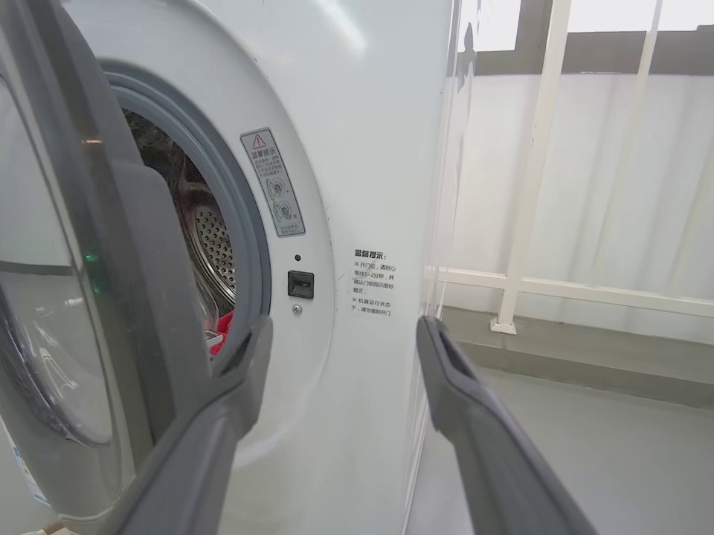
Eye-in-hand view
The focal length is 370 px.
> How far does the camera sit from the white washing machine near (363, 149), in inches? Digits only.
9.1
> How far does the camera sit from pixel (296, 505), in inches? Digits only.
13.3
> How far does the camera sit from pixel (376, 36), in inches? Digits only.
8.3
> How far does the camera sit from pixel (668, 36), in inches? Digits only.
32.1
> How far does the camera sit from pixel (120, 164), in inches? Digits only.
5.9
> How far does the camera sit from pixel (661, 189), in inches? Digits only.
35.9
